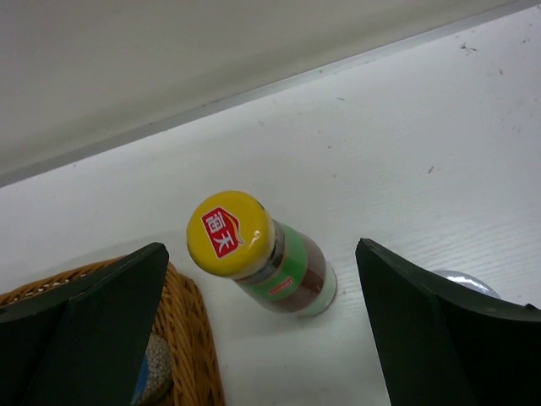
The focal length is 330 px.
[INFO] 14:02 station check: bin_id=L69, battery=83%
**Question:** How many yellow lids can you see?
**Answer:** One

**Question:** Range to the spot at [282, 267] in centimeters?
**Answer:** It's roughly 14.7 centimeters from the lens.

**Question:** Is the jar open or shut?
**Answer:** The jar is shut, with its lid on.

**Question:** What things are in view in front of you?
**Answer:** A small jar, a woven basket, a clear shiny object and your gripper's fingers

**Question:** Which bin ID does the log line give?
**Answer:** L69

